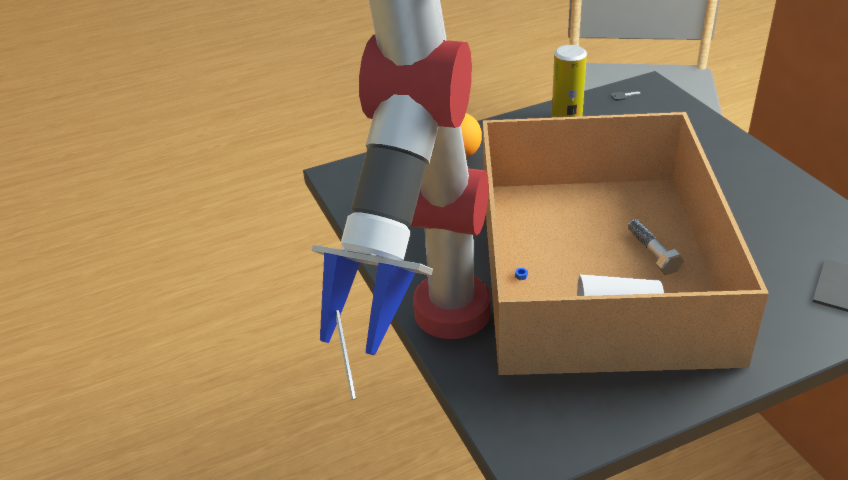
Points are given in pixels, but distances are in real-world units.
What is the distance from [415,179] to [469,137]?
2.119ft

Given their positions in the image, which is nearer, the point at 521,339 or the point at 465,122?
the point at 521,339

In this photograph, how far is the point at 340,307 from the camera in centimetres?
76.0

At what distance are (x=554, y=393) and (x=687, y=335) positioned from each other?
168mm

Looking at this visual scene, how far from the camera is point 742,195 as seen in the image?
51.14 inches

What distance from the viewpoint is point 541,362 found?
1.026 meters

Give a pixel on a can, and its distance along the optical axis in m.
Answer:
(568, 81), 1.417 m

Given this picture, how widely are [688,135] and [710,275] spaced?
21.5cm

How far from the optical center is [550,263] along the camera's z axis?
119.4 cm

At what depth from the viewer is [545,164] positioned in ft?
4.330

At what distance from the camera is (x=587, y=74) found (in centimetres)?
257.2

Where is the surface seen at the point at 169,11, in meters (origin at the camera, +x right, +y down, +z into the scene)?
(-1.271, -1.141, 4.277)

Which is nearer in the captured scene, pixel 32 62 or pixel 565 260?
pixel 565 260

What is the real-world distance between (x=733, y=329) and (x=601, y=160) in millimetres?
405

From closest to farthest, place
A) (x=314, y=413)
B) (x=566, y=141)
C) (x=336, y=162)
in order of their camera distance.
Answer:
1. (x=566, y=141)
2. (x=336, y=162)
3. (x=314, y=413)

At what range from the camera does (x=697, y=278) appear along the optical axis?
1153 millimetres

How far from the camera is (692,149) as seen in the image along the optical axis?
1.218 m

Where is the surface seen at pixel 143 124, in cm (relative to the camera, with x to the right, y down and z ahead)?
(-111.4, -45.9, 340.3)
